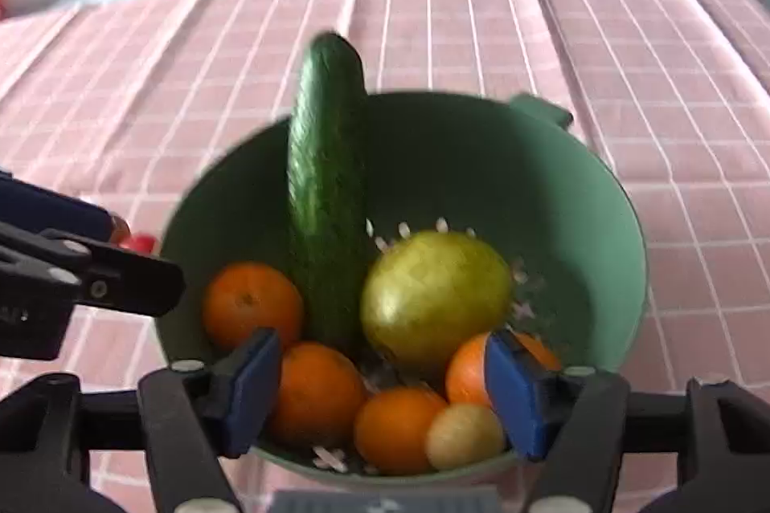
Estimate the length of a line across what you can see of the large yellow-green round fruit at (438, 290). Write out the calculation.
Real size ≈ 6.5 cm
Opposite edges: (371, 344), (493, 248)
Size in pixels = √((493 − 371)² + (344 − 248)²) = 155 px
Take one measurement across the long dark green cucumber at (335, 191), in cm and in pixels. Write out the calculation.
Real size ≈ 3.6 cm
Opposite edges: (287, 193), (368, 190)
Size in pixels = √((368 − 287)² + (193 − 190)²) = 81 px
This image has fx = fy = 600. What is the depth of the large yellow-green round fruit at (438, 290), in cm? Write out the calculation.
Distance from the camera = focal length × real size ÷ size in pixels = 600 × 6.5 ÷ 155 = 25.2 cm
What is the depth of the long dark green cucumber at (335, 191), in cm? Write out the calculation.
Distance from the camera = focal length × real size ÷ size in pixels = 600 × 3.6 ÷ 81 = 26.7 cm
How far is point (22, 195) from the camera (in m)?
0.172
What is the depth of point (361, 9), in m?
0.542
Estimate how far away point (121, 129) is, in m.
0.436
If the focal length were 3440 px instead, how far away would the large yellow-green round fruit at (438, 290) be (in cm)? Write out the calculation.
Distance from the camera = focal length × real size ÷ size in pixels = 3440 × 6.5 ÷ 155 = 144.3 cm
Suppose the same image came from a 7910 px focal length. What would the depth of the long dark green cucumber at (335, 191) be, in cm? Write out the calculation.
Distance from the camera = focal length × real size ÷ size in pixels = 7910 × 3.6 ÷ 81 = 351.6 cm
